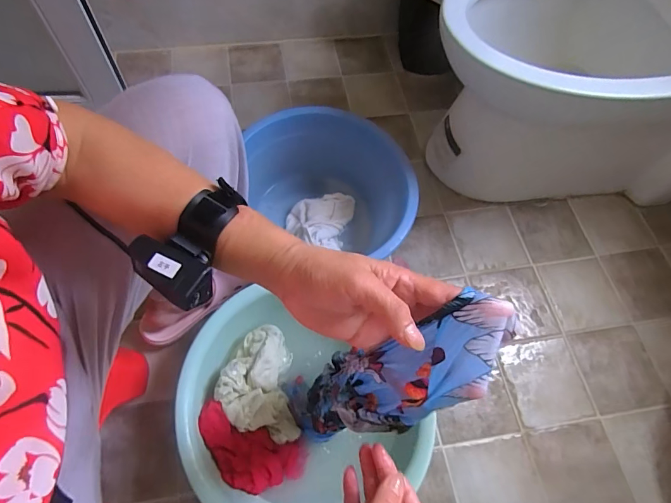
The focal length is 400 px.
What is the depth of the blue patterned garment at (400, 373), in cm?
34.5
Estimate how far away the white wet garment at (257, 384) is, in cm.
65.6
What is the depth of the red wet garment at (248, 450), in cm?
60.9
